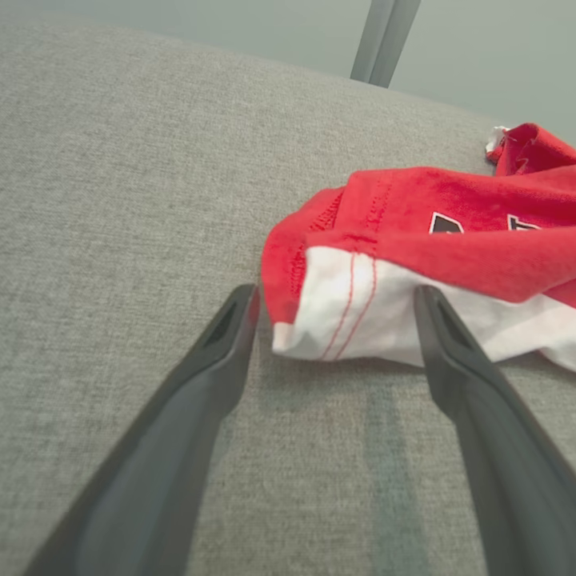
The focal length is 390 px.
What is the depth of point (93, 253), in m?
0.126
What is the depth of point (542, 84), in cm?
64.6
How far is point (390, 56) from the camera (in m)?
0.597
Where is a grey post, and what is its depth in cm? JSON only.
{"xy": [382, 40], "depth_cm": 57.9}
